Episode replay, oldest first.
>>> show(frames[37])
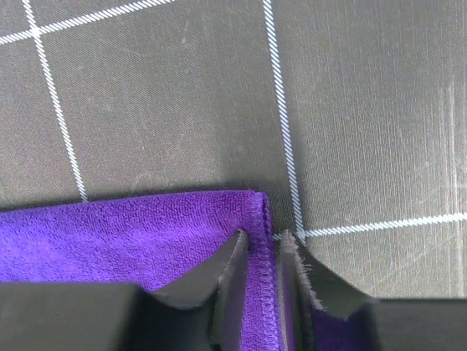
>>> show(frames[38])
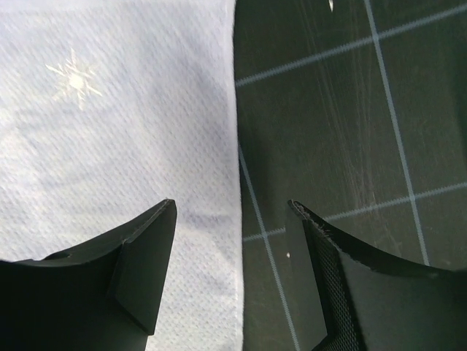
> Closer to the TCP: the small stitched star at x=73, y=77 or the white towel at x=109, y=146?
The white towel.
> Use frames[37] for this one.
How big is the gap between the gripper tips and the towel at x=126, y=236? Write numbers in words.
Seven centimetres.
